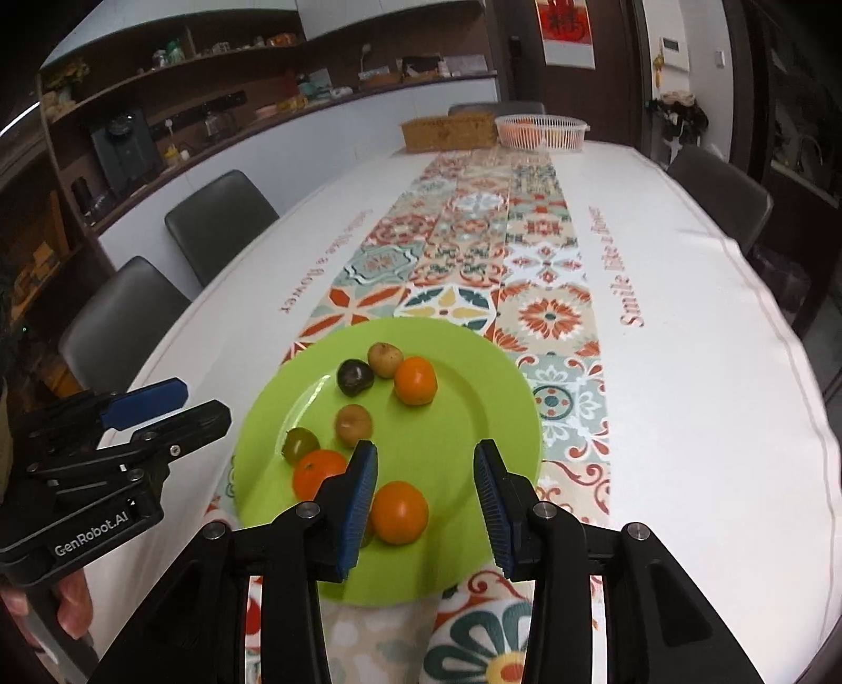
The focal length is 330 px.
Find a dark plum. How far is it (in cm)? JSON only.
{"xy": [356, 376], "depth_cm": 23.7}
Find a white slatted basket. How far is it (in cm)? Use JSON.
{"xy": [542, 129], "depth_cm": 62.7}
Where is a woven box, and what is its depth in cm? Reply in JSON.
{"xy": [448, 132], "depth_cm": 72.4}
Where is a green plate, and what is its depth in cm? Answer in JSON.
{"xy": [474, 379], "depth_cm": 22.7}
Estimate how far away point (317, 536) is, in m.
0.071
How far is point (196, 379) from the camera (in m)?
0.314
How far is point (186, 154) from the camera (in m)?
0.910
